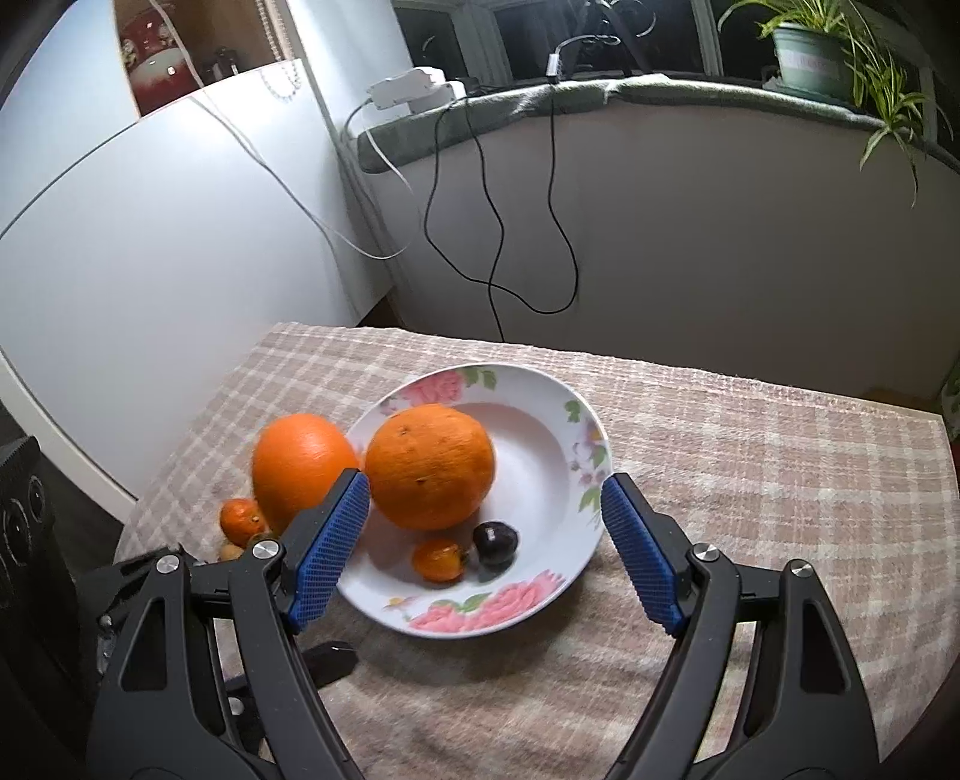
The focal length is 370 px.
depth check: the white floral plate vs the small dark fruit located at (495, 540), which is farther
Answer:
white floral plate
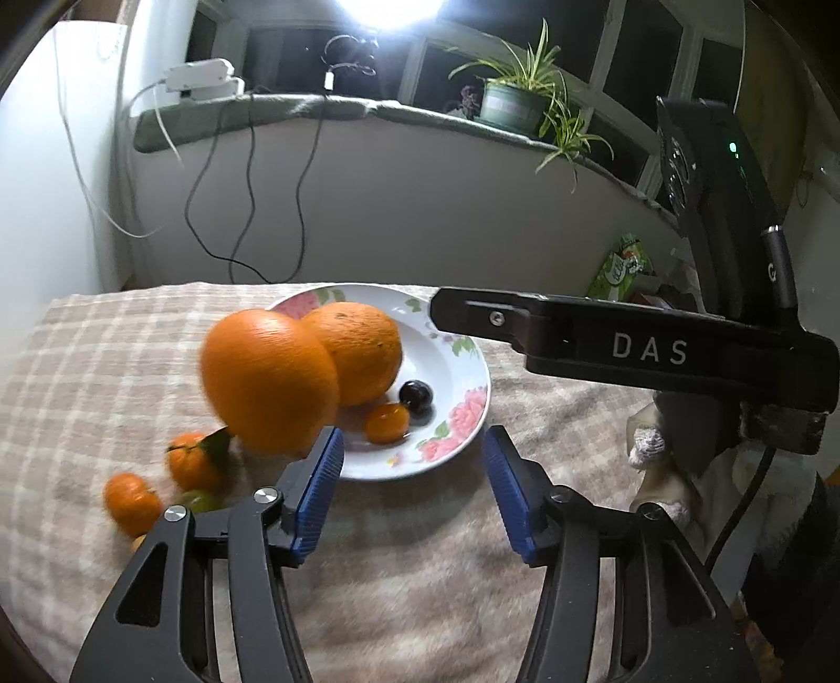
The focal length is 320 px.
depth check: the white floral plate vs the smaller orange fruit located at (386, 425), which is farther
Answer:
white floral plate
